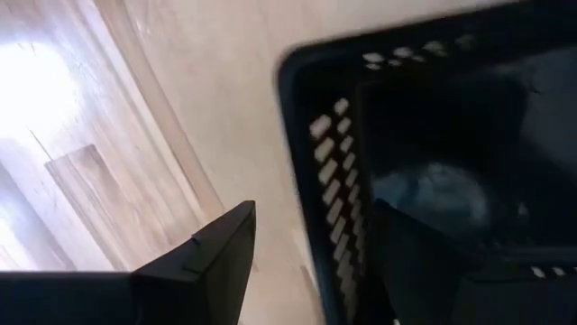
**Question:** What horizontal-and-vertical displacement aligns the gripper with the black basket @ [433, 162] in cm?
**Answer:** right by 5.5 cm, up by 1.1 cm

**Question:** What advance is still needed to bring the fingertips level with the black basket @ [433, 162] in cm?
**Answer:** 2.8 cm

